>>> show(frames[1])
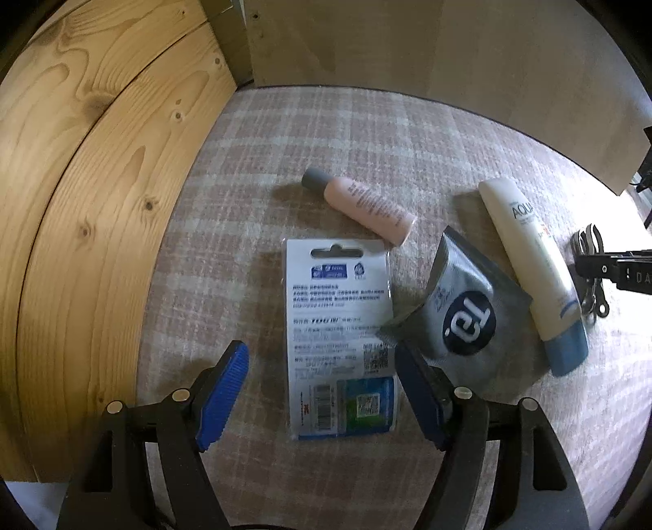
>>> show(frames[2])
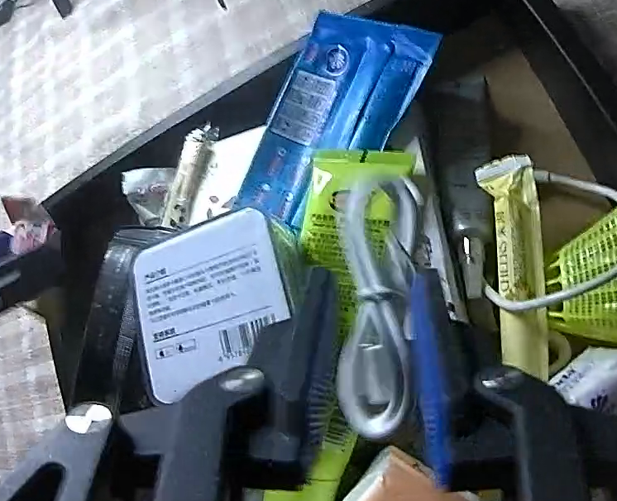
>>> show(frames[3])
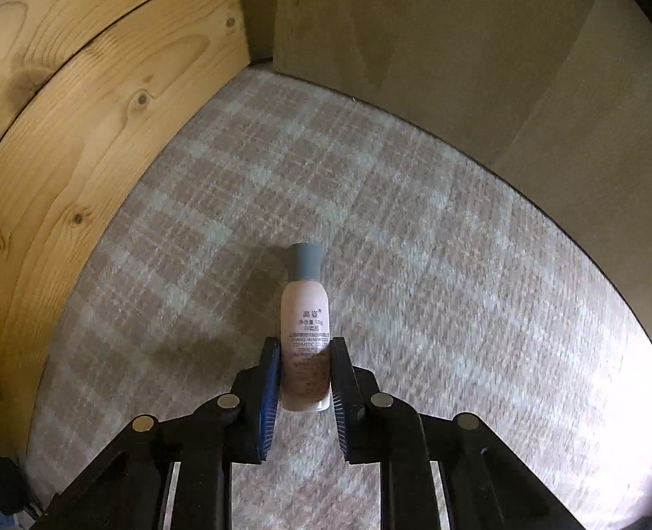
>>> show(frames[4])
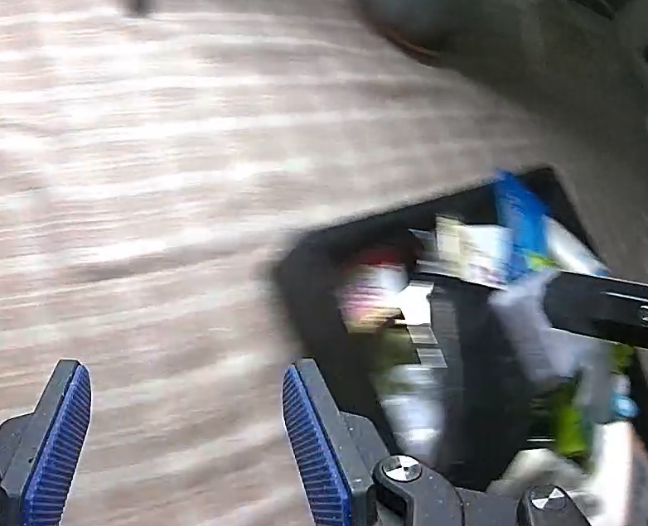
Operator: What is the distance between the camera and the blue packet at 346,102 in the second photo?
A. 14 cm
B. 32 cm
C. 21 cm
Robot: C
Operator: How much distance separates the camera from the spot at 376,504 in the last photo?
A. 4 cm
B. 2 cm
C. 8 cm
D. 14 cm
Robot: C
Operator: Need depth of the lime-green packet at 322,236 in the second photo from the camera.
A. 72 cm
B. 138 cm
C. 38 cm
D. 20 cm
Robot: D
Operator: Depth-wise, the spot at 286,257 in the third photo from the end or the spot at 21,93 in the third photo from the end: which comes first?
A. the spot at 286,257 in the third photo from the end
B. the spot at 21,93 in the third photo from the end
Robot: A
